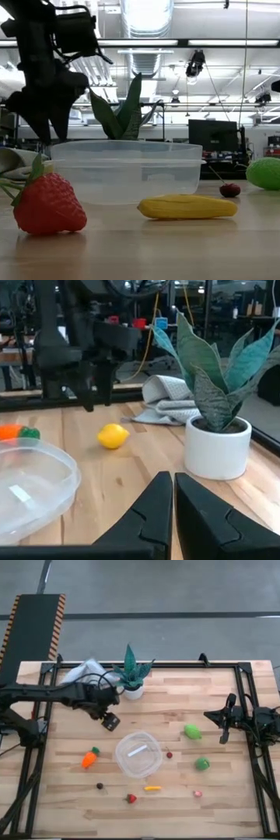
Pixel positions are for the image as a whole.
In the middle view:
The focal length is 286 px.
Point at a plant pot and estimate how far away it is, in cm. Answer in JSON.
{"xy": [218, 448], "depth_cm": 40.8}
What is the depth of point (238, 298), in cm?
418.3
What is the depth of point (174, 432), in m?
0.59
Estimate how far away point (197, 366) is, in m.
0.37
